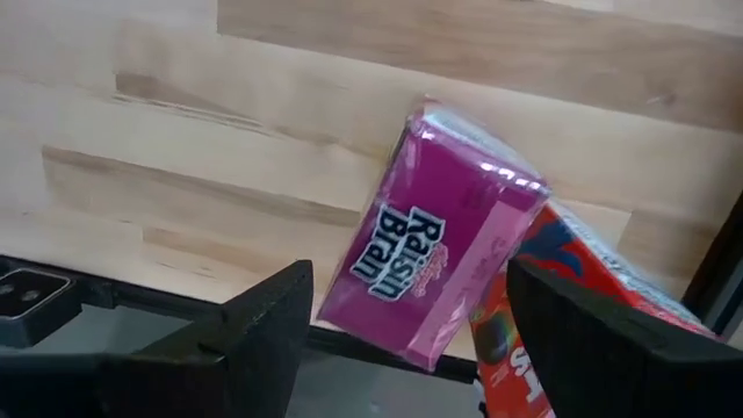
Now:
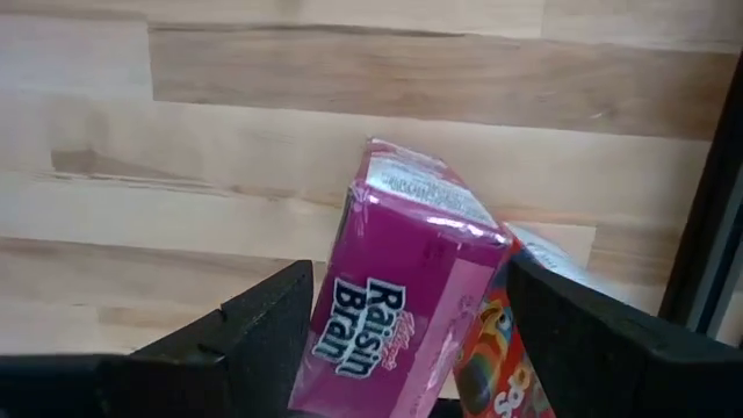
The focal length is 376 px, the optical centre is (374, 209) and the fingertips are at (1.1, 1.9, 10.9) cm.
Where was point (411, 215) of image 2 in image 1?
[461, 154]
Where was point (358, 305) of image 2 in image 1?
[398, 232]
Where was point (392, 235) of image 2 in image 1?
[441, 170]
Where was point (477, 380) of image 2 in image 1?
[496, 335]
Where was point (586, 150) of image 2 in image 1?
[636, 134]
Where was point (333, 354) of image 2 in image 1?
[369, 275]
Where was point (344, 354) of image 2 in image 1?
[378, 276]
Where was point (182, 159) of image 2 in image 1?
[237, 95]
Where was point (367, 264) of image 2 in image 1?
[413, 194]
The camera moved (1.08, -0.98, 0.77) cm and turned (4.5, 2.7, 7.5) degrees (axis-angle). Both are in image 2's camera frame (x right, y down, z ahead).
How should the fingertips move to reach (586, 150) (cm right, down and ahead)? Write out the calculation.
Same point in image 1: (636, 134)
Lens distortion: small
With the camera's turn undone = (636, 134) rotated by (-4.5, -2.7, -7.5) degrees = (597, 135)
Disparity in y = 135 - 150 = -15 px
Pixels from centre = 135 - 209 = -74 px
Depth = (focal length * move down - pixels from centre * move ahead) / disparity = (376 * (-0.98) - (-74) * 0.77) / (-15) = (-368.48 - (-56.98)) / (-15) = -311.5 / (-15) = 20.8 cm
Right of the camera = (x - centre x) * depth / focal length = (586 - 374) * 20.8 / 376 = 11.7 cm
Down from the camera = (y - centre y) * depth / focal length = (150 - 209) * 20.8 / 376 = -3.3 cm
From the fingertips = (right, down, depth) - fingertips = (11.7, -3.3, 20.8) - (1.1, 1.9, 10.9) = (10.6, -5.2, 9.9) cm
Between the fingers? no
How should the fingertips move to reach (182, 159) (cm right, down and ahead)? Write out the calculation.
Same point in image 1: (237, 95)
Lens distortion: small
With the camera's turn undone = (237, 95) rotated by (-4.5, -2.7, -7.5) degrees = (207, 144)
Disparity in x = 207 - 182 = 25 px
Pixels from centre = 207 - 374 = -167 px
Depth = (focal length * move right - pixels from centre * move ahead) / disparity = (376 * 1.08 - (-167) * 0.77) / 25 = (406.08 - (-128.59)) / 25 = 534.67 / 25 = 21.4 cm
Right of the camera = (x - centre x) * depth / focal length = (182 - 374) * 21.4 / 376 = -10.9 cm
Down from the camera = (y - centre y) * depth / focal length = (159 - 209) * 21.4 / 376 = -2.8 cm
From the fingertips = (right, down, depth) - fingertips = (-10.9, -2.8, 21.4) - (1.1, 1.9, 10.9) = (-12.0, -4.7, 10.5) cm
Between the fingers? no
